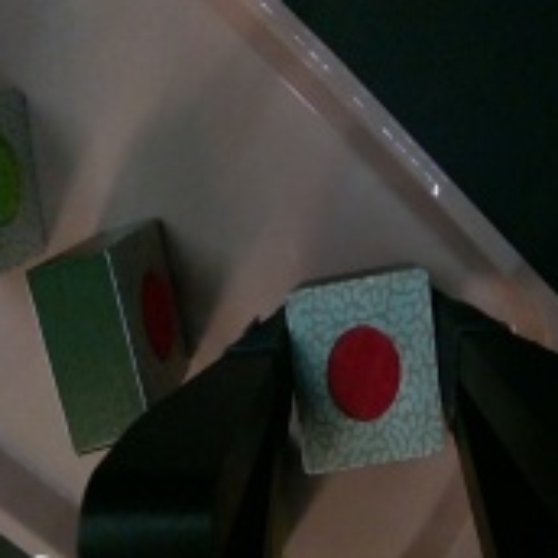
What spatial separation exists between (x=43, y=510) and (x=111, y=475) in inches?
4.54

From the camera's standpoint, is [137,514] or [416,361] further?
[416,361]

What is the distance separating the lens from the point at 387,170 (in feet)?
0.484

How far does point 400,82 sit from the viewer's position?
5.79 inches

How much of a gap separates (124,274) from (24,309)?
0.057 m

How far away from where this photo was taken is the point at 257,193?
0.154m

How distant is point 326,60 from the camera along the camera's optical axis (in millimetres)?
139

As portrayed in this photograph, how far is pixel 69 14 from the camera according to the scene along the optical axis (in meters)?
0.149

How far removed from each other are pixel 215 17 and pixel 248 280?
0.191ft

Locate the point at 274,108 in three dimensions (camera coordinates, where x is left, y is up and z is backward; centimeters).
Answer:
(0.1, 3.8, -15.0)

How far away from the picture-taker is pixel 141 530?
73 millimetres

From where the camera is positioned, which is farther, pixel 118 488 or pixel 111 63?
pixel 111 63

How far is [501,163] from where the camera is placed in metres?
0.149

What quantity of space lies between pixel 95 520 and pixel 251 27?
0.106m

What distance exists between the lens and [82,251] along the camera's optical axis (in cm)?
12.8

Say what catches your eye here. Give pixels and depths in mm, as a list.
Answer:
- pink tray (147, 79): 151 mm

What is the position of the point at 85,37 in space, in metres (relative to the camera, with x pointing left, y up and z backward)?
(0.055, 0.052, -0.150)

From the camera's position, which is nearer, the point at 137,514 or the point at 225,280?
the point at 137,514
